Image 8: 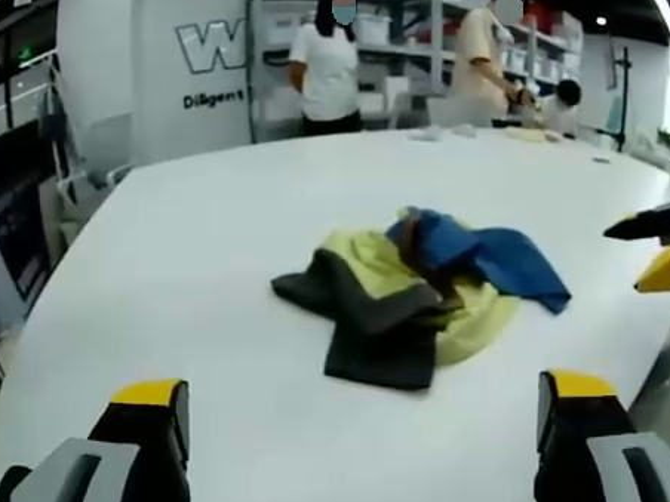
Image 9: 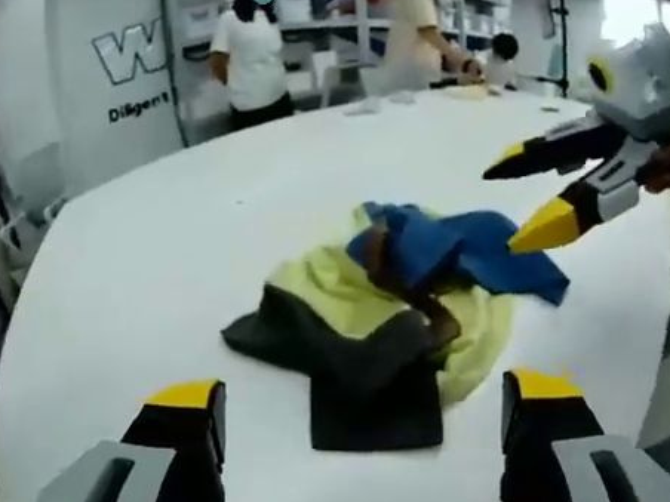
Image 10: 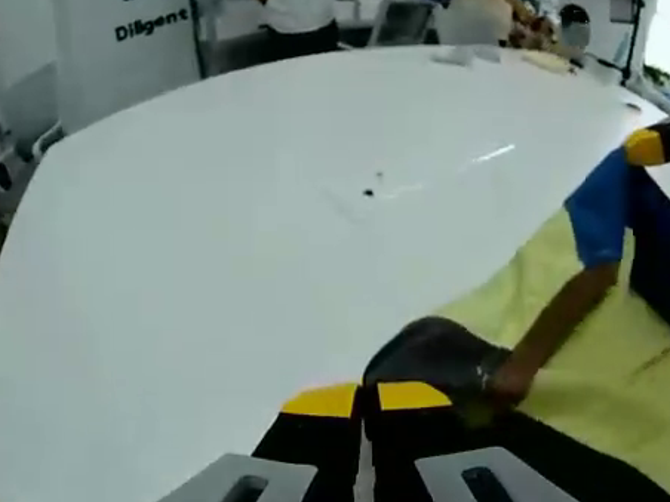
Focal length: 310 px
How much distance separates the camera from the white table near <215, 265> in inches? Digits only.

9.6

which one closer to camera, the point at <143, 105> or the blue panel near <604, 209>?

blue panel near <604, 209>

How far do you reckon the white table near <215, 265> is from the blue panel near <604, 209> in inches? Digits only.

12.3

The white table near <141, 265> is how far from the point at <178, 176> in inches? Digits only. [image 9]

14.9

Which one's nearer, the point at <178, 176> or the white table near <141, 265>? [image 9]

white table near <141, 265>

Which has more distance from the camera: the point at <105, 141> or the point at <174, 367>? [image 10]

point at <105, 141>

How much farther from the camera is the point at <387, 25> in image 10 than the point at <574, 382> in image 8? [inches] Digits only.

53.4

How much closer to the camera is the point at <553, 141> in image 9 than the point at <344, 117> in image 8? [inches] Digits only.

60.1

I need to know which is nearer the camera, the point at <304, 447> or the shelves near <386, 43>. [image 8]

point at <304, 447>

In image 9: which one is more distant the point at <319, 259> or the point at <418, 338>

point at <319, 259>

